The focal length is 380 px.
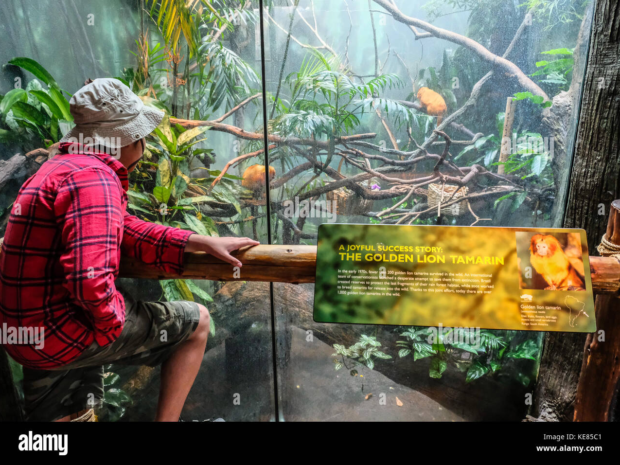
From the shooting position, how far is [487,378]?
7.63 feet

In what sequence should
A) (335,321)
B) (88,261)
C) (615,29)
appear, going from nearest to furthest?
(88,261) < (335,321) < (615,29)

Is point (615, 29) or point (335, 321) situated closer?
point (335, 321)

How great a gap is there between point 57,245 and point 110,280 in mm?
220

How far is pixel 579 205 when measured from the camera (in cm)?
206

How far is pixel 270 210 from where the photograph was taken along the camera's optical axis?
2.21m

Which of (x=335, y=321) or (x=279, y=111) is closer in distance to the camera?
(x=335, y=321)

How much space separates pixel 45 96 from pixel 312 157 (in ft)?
4.61

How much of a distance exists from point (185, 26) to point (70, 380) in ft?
6.09

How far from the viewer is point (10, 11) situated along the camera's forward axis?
2066 millimetres

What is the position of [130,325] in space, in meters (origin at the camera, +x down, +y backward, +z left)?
(0.35, -1.41, 0.67)

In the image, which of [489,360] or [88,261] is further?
[489,360]

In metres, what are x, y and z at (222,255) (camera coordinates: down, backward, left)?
(0.08, -1.40, 0.32)

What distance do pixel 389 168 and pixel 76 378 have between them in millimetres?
1829

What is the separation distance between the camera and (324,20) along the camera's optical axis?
80.0 inches

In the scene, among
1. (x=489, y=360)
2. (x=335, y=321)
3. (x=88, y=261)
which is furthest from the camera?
(x=489, y=360)

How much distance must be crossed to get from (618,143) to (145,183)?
2527 mm

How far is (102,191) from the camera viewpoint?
1.14 metres

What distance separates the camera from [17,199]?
1180 millimetres

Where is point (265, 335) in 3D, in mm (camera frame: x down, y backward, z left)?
(635, -2340, 272)

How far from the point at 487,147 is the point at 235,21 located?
1.54 m

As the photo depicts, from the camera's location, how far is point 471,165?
83.7 inches

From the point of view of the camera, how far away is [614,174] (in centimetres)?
195
